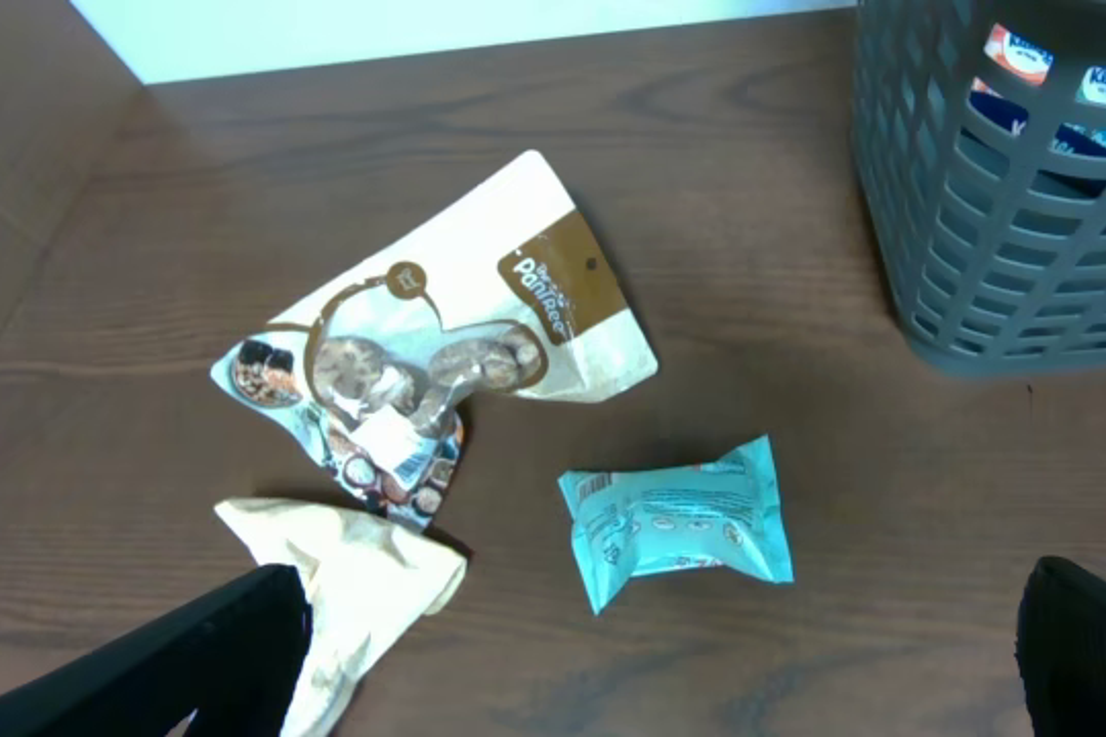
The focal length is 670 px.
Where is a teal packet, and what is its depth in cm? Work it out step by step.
Position in the image: (683, 518)
Opposite edges: (575, 545), (778, 509)
Apparent span = sqrt((778 - 575)^2 + (545 - 509)^2) = 206 px
Actual span ≈ 11.0 cm
Distance = focal length * actual span / apparent span = 670 * 11.0 / 206 = 35.8 cm
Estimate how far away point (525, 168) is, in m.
0.398
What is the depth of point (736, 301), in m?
0.453
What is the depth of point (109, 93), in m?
0.656
